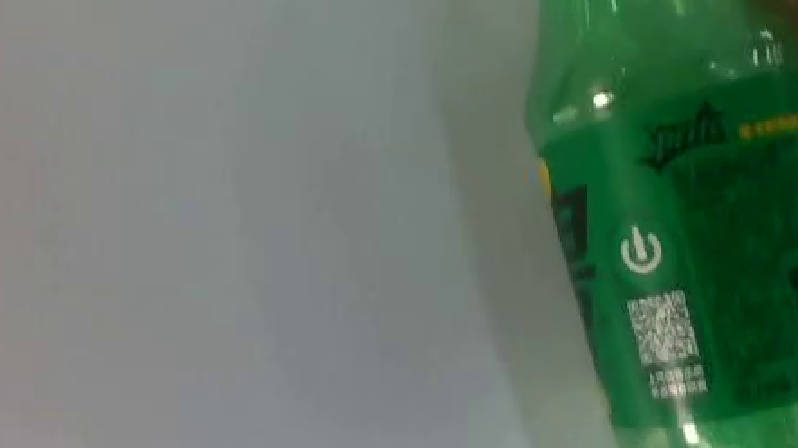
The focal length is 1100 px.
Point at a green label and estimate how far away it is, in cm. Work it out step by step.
Position in the image: (716, 256)
Edges: (678, 97), (754, 410)
Size in the image = √((754 - 678)² + (410 - 97)²) = 322 px
True size ≈ 6.0 cm
Distance = focal length × true size / size in the image = 1100 × 6.0 / 322 = 20.5 cm
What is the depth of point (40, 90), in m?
0.252
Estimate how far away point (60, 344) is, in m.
0.247
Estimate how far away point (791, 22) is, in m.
0.224
